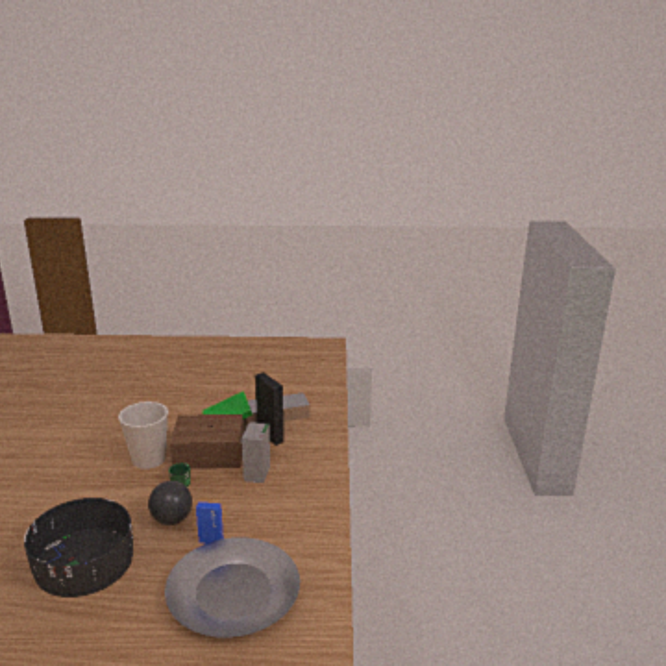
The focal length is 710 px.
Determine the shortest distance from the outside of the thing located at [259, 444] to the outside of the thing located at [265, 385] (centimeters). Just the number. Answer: 5.4
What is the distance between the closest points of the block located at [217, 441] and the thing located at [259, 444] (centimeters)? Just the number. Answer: 1.3
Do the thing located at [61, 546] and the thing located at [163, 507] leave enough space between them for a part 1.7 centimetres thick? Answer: yes
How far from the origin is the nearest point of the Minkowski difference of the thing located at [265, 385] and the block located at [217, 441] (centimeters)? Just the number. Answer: 2.9
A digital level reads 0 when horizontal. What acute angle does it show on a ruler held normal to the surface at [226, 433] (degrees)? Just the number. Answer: 87
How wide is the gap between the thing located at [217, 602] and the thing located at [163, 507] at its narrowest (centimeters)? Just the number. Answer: 5.4
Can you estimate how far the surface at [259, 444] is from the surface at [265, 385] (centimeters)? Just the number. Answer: 11.6
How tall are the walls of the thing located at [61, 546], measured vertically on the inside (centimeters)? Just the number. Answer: 4.6
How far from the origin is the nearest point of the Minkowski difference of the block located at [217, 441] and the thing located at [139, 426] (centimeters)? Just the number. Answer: 0.9
